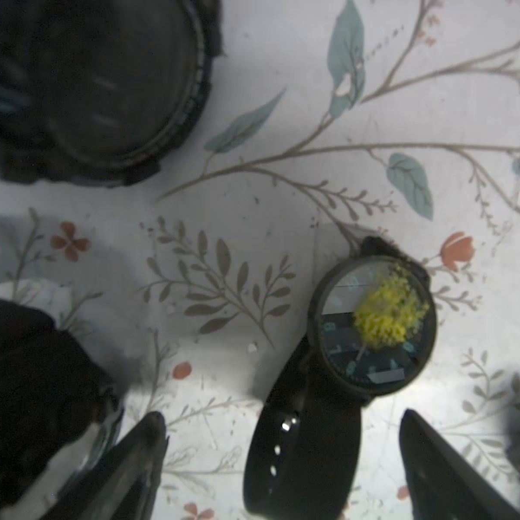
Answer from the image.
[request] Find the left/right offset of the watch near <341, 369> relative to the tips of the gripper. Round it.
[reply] 2 cm to the right.
